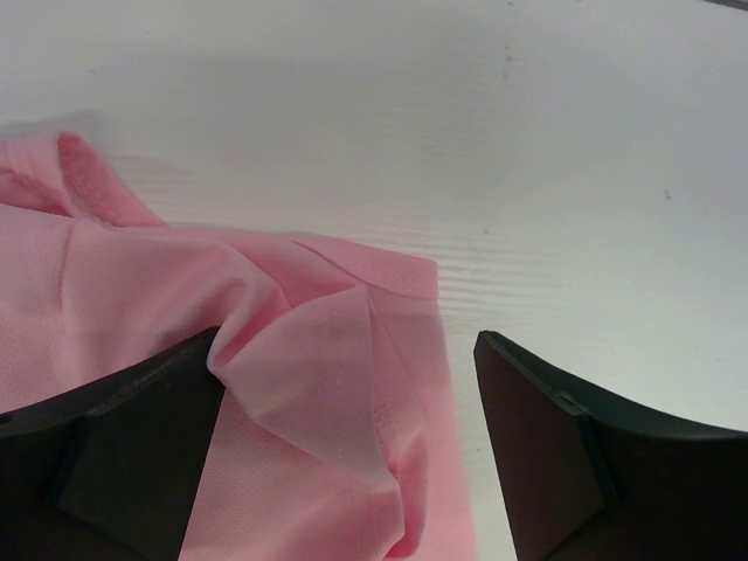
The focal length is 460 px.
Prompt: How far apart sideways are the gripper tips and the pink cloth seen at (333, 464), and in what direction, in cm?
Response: left 0.6

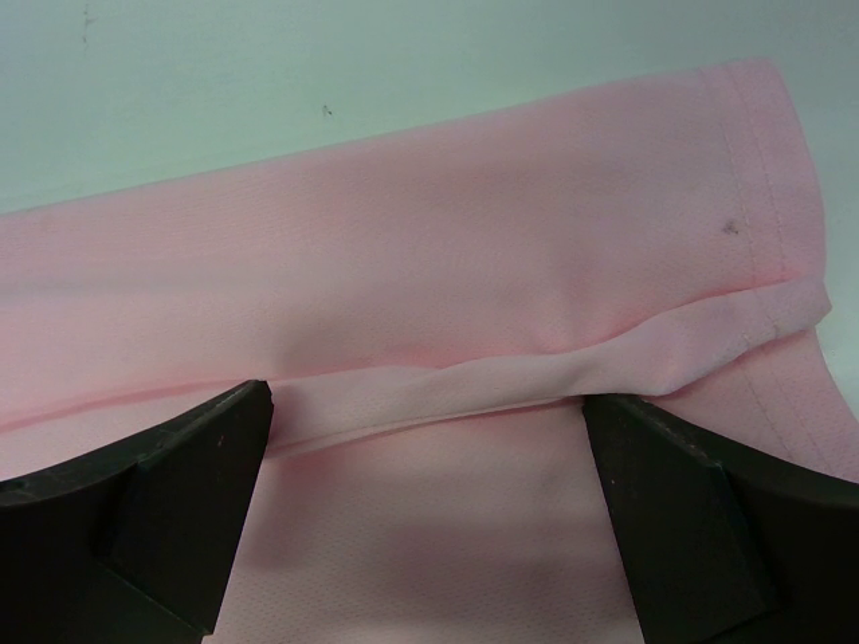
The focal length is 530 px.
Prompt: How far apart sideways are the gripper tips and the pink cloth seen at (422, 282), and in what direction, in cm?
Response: left 0.1

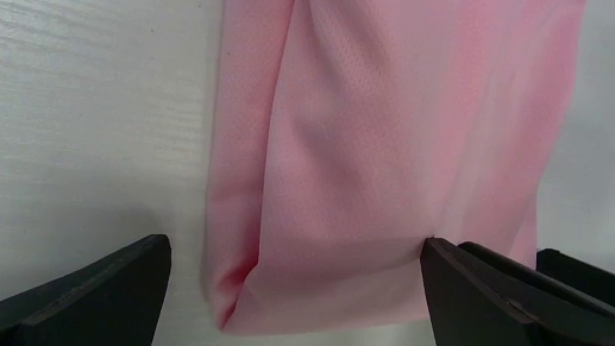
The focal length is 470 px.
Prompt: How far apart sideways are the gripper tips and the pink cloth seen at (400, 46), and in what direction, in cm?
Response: right 3.0

